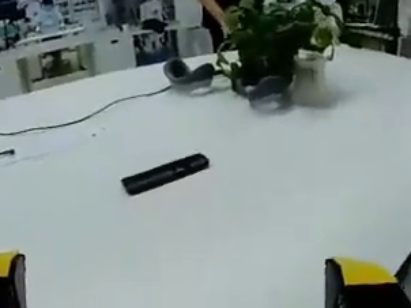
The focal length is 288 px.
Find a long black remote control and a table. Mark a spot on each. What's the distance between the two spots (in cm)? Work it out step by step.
Long black remote control: pixel (165, 173), depth ≈ 45.9 cm
Table: pixel (176, 258), depth ≈ 30.7 cm
Difference across the image ≈ 7.5 cm
Depth difference = 45.9 − 30.7 = 15.2 cm
Total distance = √(difference across the image² + depth difference²) = √(7.5² + 15.2²) = 16.9 cm
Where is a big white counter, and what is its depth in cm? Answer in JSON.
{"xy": [272, 215], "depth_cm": 35.4}
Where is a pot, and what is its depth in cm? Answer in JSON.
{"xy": [272, 44], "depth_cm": 69.6}
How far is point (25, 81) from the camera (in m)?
2.810
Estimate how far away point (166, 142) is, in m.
0.578
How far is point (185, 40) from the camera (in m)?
3.487
